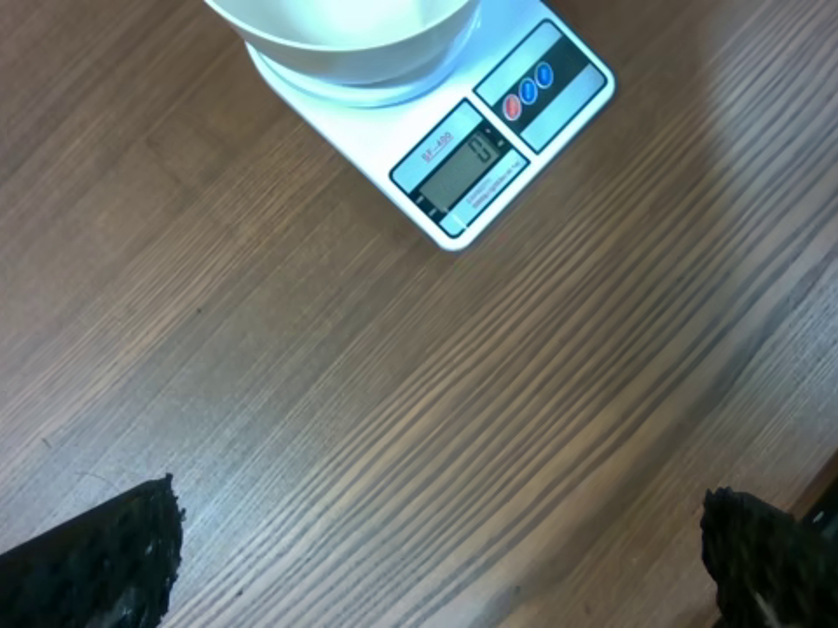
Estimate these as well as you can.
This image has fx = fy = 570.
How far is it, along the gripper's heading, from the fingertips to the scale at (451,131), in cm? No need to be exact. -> 27 cm
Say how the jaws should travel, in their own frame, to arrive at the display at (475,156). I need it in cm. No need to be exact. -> Right by 1 cm, up by 1 cm and forward by 27 cm
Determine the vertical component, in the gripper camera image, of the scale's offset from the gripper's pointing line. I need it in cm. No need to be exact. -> Up by 2 cm
